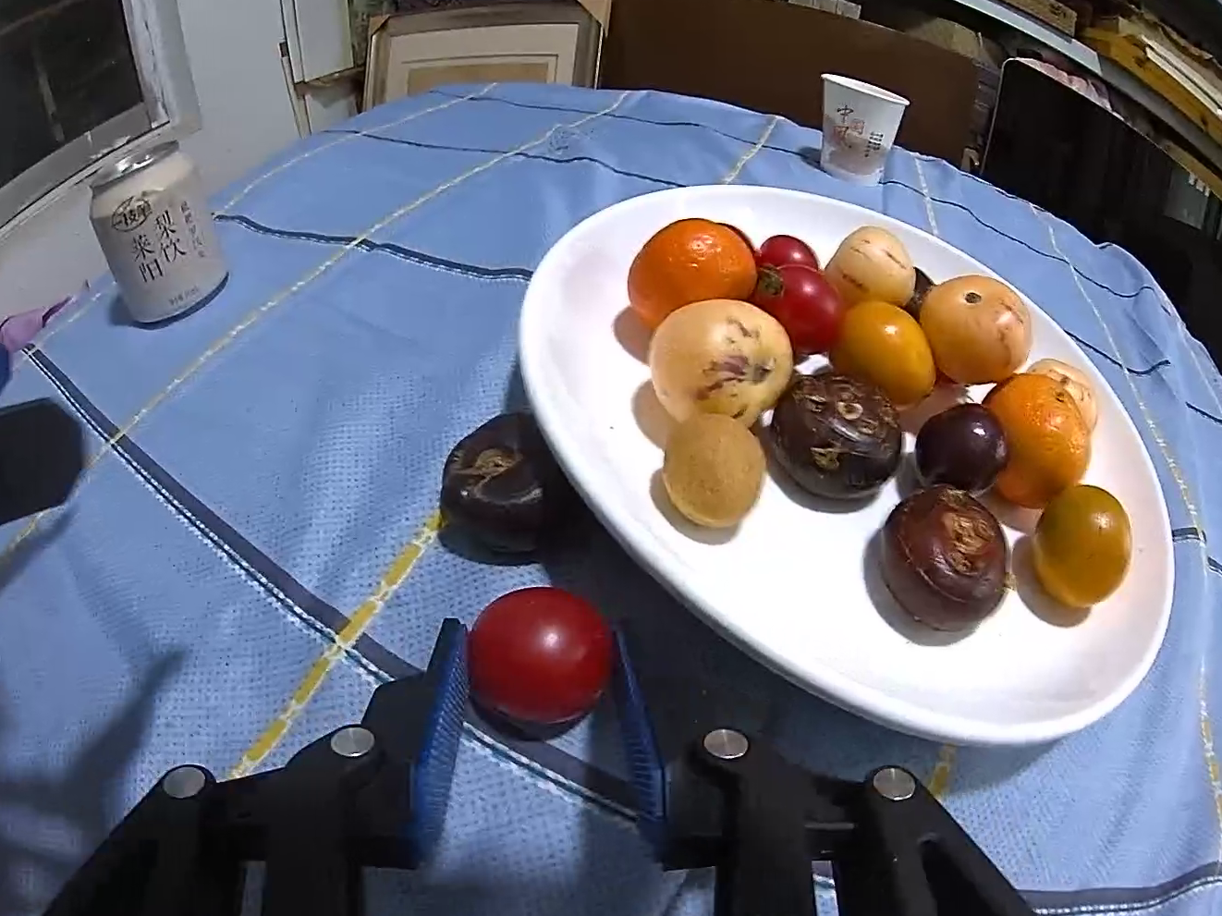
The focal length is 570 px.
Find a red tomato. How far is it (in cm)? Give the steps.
Pixel: (540, 644)
Opposite edges: (539, 587), (539, 725)
Apparent size = 725 − 587 = 138 px
Physical size ≈ 2.9 cm
Depth = focal length × physical size ÷ apparent size = 570 × 2.9 ÷ 138 = 12.0 cm
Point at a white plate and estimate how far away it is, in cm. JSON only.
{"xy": [792, 586], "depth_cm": 13.6}
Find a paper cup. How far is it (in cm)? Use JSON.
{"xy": [859, 115], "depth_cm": 31.0}
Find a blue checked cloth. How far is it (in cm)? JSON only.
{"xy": [248, 561], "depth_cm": 15.6}
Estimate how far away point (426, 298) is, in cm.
23.8
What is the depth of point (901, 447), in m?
0.14
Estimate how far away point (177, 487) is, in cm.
17.6
